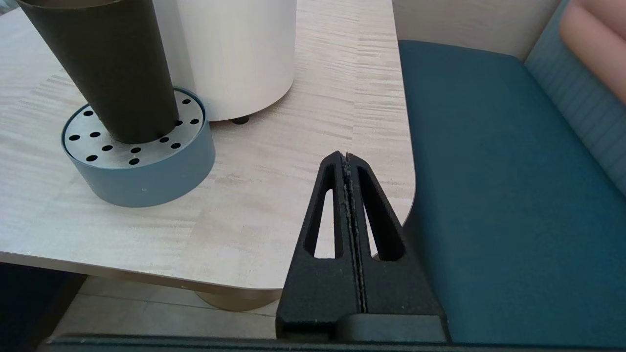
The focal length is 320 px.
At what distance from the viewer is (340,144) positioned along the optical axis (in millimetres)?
343

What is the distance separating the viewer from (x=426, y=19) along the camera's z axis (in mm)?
1184

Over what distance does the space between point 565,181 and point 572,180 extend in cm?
1.9

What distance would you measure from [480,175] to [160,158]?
2.275 feet

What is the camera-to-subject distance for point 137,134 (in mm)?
258

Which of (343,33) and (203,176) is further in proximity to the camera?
(343,33)

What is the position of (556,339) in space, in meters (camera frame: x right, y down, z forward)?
(0.379, 0.254, 0.487)

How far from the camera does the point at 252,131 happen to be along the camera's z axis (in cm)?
35.4

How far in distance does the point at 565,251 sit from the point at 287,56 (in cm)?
63.1

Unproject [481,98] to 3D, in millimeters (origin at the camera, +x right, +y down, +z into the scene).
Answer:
(500, -237, 938)

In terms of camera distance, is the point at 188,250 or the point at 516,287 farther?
the point at 516,287

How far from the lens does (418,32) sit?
1.22 meters

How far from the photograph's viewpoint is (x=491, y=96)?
94.7 cm

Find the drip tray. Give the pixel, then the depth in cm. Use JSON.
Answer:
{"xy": [142, 171], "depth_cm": 24.7}

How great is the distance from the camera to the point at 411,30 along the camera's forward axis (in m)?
1.22

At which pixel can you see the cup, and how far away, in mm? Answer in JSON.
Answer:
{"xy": [105, 69], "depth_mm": 212}

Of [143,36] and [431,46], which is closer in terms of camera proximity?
[143,36]

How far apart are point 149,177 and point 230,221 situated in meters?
0.07

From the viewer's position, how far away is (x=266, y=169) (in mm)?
314
